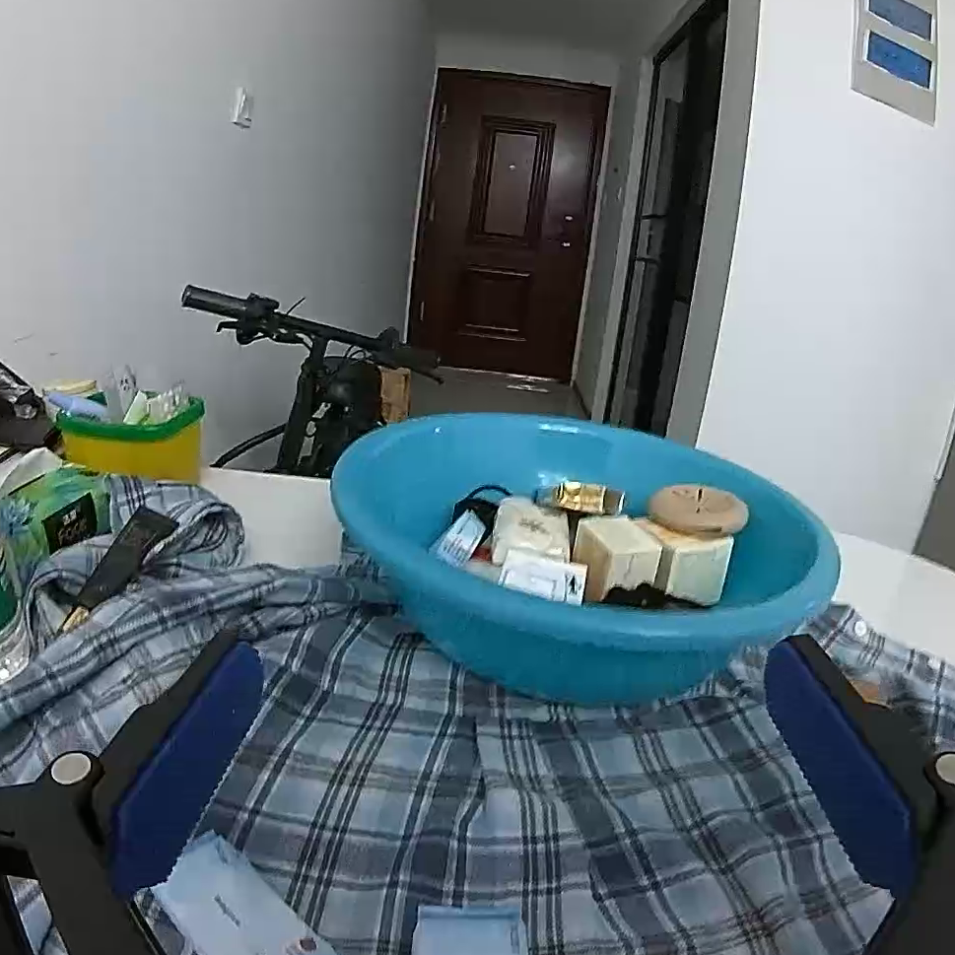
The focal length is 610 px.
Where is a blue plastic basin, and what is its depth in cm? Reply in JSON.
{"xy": [585, 557], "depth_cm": 42.8}
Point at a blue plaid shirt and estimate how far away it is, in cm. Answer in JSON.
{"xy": [438, 764], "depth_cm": 28.7}
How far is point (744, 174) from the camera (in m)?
1.427
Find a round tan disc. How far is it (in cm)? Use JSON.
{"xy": [699, 510], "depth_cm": 45.7}
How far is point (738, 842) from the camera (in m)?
0.241
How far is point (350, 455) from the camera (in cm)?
40.1
